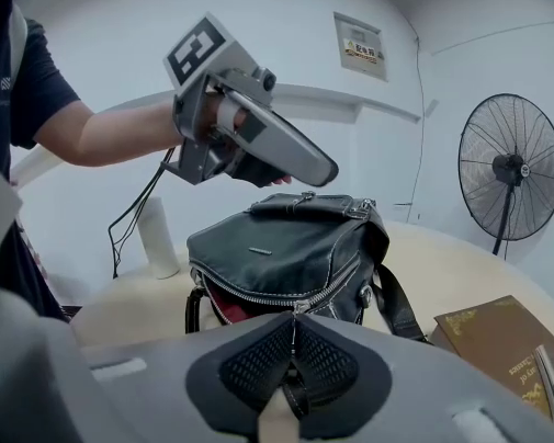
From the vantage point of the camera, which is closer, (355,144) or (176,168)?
(176,168)

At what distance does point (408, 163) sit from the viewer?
1.067 m

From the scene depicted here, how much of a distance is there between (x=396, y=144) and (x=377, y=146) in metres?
0.177

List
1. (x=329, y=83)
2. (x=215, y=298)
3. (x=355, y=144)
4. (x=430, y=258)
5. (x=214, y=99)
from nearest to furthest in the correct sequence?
(x=214, y=99) → (x=215, y=298) → (x=430, y=258) → (x=329, y=83) → (x=355, y=144)

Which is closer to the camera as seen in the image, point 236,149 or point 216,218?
point 236,149

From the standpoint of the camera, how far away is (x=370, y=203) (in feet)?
0.883

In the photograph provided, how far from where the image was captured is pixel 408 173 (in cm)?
108.7

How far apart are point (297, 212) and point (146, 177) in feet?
3.464

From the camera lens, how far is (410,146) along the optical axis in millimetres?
1034

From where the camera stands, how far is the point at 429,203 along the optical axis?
1.016m

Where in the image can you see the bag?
(283,245)

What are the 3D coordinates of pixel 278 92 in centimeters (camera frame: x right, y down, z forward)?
(-1.0, -80.7, 90.3)

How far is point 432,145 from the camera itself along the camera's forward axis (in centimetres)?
92.8

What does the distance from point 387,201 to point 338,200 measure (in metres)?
1.182

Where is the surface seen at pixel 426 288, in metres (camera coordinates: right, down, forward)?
(0.253, 0.113, 0.202)

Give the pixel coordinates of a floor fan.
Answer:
(510, 167)

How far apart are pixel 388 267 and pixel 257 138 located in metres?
0.329

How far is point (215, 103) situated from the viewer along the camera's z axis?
11.9 cm

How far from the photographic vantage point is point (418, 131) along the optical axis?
39.58 inches
